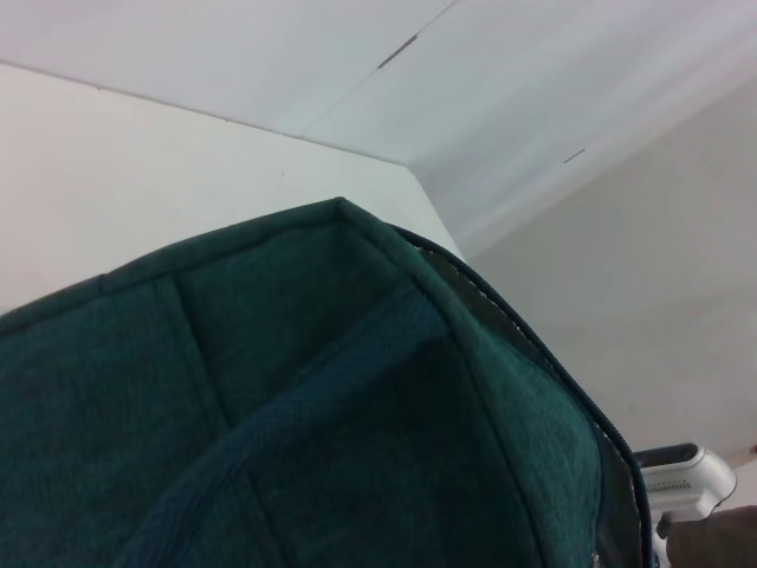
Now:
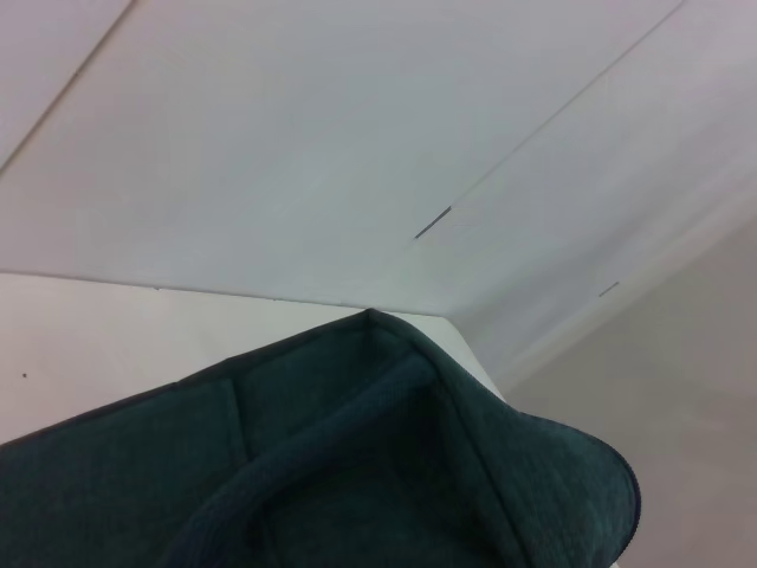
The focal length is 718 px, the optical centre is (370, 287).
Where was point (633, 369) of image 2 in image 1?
[590, 242]
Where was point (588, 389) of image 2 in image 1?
[545, 260]
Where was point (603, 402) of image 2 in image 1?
[558, 273]
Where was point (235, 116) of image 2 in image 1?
out of view
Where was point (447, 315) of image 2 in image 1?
[409, 164]
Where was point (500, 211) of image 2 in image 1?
[469, 47]
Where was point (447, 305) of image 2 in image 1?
[409, 154]
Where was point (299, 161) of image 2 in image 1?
out of view
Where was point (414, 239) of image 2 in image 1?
[377, 69]
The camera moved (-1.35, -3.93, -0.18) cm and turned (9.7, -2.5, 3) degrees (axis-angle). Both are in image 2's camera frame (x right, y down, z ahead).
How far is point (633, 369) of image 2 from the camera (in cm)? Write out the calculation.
Match in image 1: (590, 242)
Lens distortion: small
Without the rotation = (590, 242) rotated by (-9.7, 2.5, -3) degrees = (626, 352)
Shift in y = 352 - 369 = -17 px
Pixels from centre = 352 - 287 = 65 px
Depth = (focal length * move down - pixels from centre * move ahead) / shift = (718 * (-3.93) - 65 * (-0.18)) / (-17) = (-2821.74 - (-11.7)) / (-17) = -2810.04 / (-17) = 165.3 cm
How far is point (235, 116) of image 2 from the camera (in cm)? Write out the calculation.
Match in image 1: out of view, so can't triangulate
Depth: about 39.9 cm
